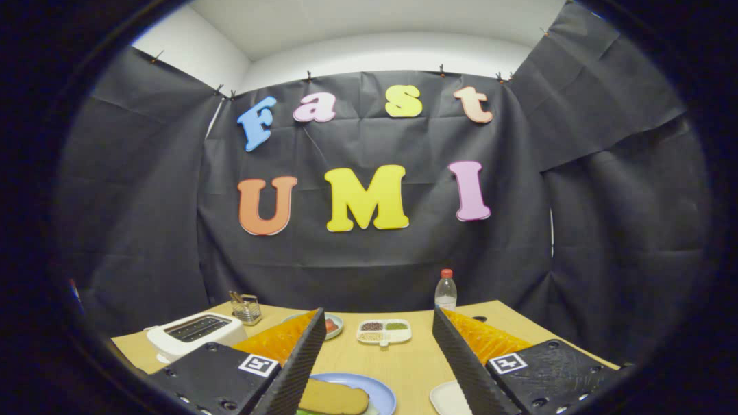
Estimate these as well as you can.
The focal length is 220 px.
**What's the depth of the wooden table at 413,368 in this frame? (Unit: metres)**
About 0.367 m.

**From point 238,267, how far is point 380,178? (Unit: metres)**
About 0.838 m.

**Determine the distance from point 324,126 to the wooden table at 413,368. (Unit: metres)**
About 1.146 m.

